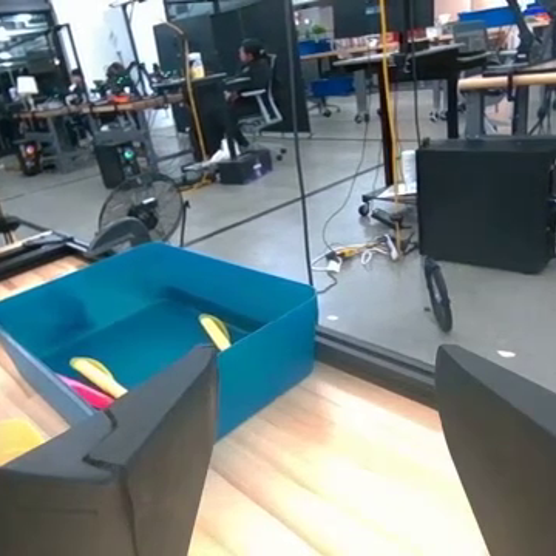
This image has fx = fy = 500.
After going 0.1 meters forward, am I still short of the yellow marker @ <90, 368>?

yes

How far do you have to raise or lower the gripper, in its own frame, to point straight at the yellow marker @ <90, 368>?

down 0.163 meters

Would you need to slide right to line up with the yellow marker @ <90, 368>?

no

